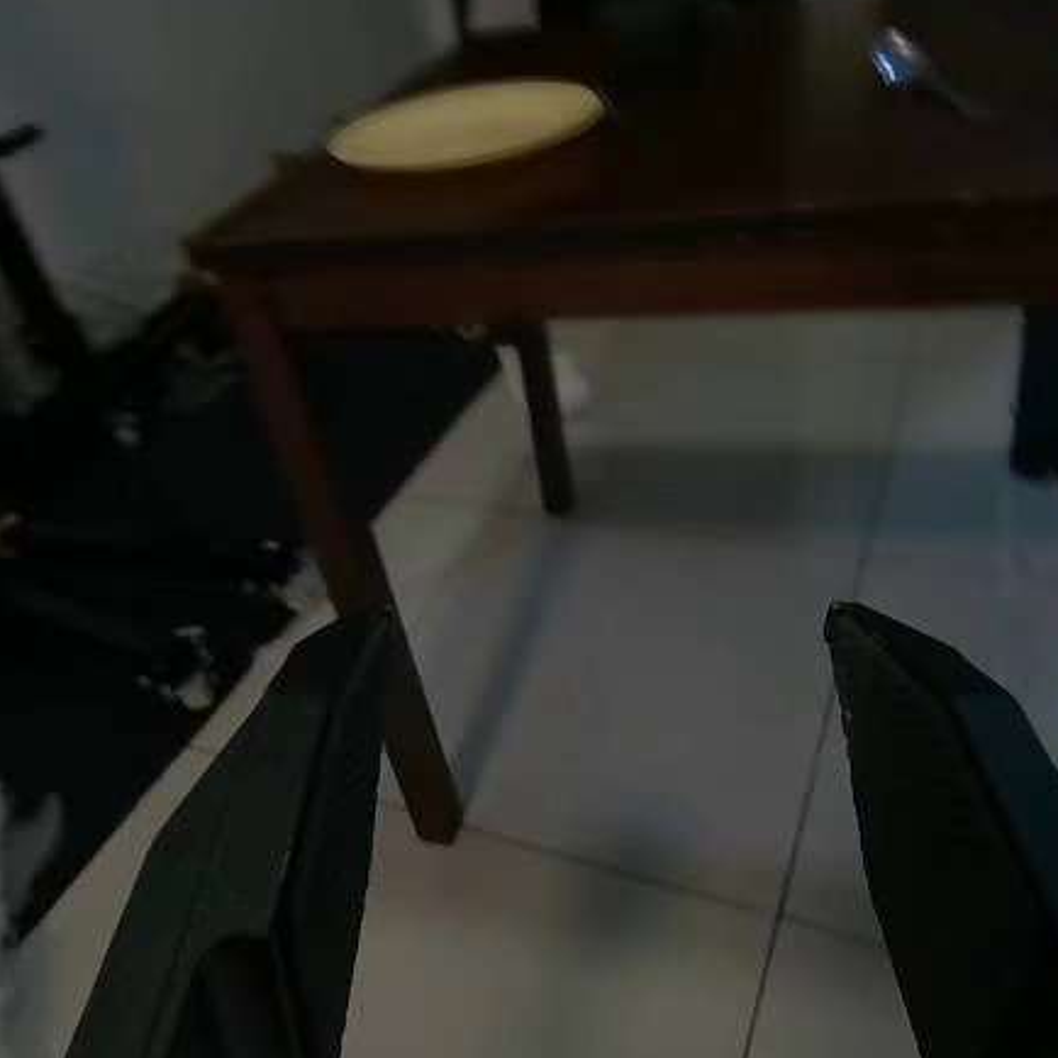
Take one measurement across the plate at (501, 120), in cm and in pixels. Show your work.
True size: about 21.2 cm
Edge pixels: (327, 147), (602, 105)
Size in pixels = sqrt((602 - 327)^2 + (147 - 105)^2) = 278 px
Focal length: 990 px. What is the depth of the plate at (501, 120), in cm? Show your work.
Depth = focal length * true size / size in pixels = 990 * 21.2 / 278 = 75.5 cm
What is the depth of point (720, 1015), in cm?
81.3
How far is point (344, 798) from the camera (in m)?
0.083
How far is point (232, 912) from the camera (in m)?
0.069
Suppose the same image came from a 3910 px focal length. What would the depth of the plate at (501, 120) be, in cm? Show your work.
Depth = focal length * true size / size in pixels = 3910 * 21.2 / 278 = 298.2 cm
